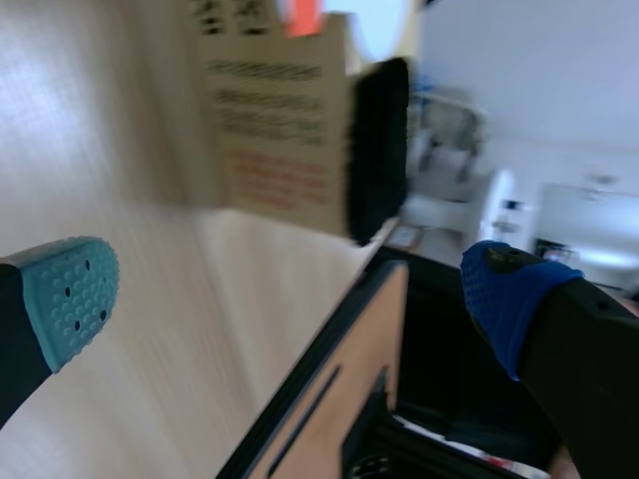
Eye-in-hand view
**Estimate depth: the surface at <431, 127>.
(1) 6.47m
(2) 2.34m
(3) 10.76m
(4) 3.89m**
(2)

**Estimate depth: the surface at <567, 185>.
(1) 2.22m
(2) 7.98m
(3) 5.21m
(4) 3.40m**
(1)

**Estimate depth: the surface at <116, 398>.
(1) 0.13m
(2) 0.25m
(3) 0.03m
(4) 0.07m**
(2)

